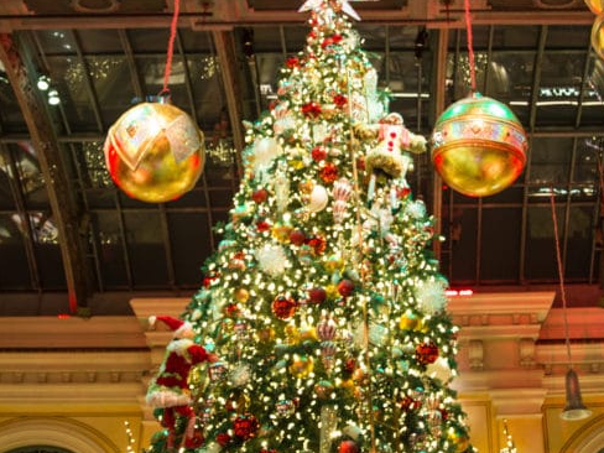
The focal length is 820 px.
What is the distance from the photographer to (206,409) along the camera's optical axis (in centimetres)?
581

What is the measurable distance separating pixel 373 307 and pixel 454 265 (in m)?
9.16

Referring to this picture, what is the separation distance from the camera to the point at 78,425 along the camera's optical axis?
13.5 meters

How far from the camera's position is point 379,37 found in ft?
39.7

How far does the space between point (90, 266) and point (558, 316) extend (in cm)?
819

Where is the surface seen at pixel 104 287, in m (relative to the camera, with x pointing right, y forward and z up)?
(-3.57, 14.94, -1.10)

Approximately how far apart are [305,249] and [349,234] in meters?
0.37

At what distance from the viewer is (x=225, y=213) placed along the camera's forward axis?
14.4 metres

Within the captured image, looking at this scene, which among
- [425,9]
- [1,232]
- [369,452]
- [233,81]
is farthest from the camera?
[1,232]

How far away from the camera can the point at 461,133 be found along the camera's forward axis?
5778 millimetres

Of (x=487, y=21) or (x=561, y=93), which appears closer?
(x=487, y=21)

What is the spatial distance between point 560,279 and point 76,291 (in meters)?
8.36

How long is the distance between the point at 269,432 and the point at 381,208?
1964 millimetres

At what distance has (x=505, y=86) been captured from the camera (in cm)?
1281

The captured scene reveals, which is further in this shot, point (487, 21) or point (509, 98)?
point (509, 98)

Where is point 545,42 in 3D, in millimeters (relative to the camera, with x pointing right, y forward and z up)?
(3653, 12108, 2761)

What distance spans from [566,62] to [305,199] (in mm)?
7753

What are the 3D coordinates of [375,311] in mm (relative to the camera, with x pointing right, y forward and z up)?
(523, 5817, -597)

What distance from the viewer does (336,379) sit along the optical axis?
5.56 metres

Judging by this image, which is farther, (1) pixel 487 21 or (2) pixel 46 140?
(2) pixel 46 140

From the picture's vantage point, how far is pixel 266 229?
638 centimetres

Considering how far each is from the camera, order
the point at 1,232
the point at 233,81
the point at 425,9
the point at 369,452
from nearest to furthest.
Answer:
1. the point at 369,452
2. the point at 425,9
3. the point at 233,81
4. the point at 1,232

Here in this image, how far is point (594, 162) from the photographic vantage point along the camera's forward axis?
45.1 feet
